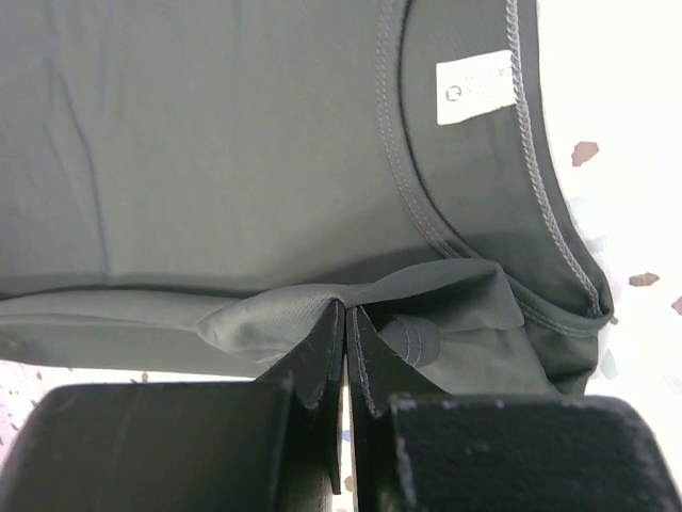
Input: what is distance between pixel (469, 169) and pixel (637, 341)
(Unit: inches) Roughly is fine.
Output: 4 in
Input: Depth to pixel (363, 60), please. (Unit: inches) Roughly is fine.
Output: 8 in
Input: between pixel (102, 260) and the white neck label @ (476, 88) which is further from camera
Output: Pixel (102, 260)
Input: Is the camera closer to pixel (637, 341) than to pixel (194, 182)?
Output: Yep
